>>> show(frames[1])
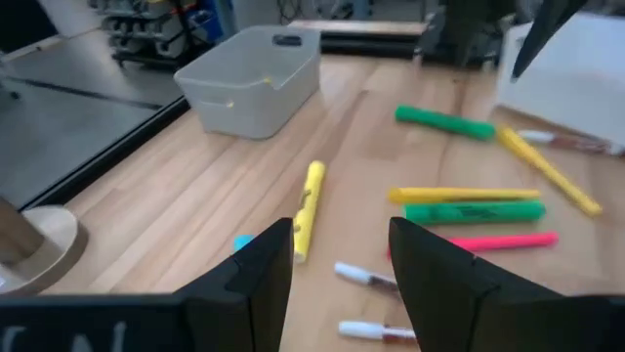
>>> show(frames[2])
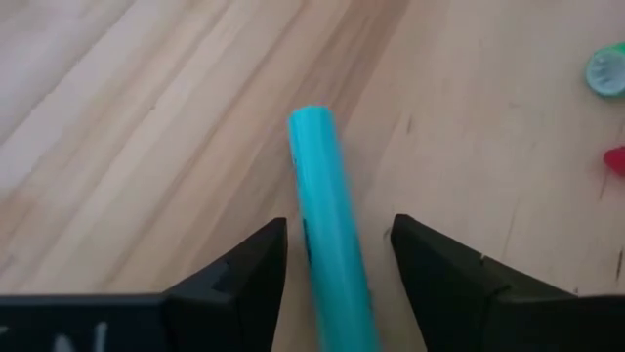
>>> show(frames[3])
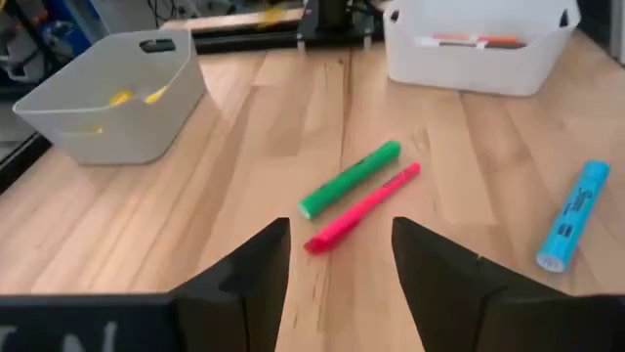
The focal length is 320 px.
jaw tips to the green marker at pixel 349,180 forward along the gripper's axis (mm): 177
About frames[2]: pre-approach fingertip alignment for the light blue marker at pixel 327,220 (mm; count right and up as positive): (-7, 22)
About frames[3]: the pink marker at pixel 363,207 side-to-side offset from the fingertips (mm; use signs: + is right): 31
